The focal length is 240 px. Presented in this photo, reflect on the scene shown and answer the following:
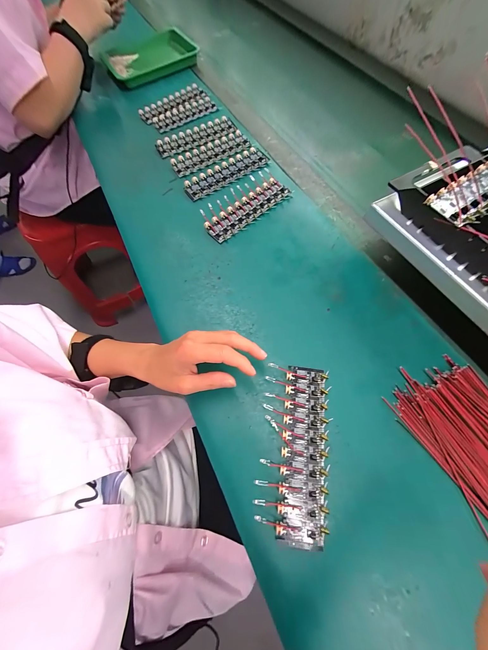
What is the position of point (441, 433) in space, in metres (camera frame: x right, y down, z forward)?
(0.203, 0.112, 0.246)

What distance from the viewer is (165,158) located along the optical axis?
0.461 metres

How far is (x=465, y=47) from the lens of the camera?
1.624 feet

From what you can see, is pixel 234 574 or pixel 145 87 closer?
pixel 234 574

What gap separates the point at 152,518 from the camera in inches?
11.29

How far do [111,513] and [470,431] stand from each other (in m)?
0.345

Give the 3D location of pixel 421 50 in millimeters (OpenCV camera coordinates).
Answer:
(411, -637, 556)

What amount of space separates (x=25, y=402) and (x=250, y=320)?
9.17 inches

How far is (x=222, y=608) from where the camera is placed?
343mm

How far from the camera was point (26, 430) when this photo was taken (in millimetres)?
174

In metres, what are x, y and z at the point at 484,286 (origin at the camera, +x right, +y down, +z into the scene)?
(0.248, -0.040, 0.248)

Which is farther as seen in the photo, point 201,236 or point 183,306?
point 201,236

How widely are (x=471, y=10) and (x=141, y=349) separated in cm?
89.7

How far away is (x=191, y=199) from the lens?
415 millimetres

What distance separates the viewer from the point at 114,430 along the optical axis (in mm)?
232

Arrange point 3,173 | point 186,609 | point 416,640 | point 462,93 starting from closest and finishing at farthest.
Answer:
point 416,640 < point 186,609 < point 462,93 < point 3,173

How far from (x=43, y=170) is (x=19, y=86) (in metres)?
0.198

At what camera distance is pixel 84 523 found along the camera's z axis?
178 millimetres

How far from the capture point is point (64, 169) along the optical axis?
2.105ft

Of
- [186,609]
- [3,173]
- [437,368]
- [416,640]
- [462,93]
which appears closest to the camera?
[416,640]

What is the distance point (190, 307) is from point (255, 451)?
0.646ft

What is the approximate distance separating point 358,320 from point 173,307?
9.56 inches

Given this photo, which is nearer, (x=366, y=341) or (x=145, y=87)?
(x=366, y=341)
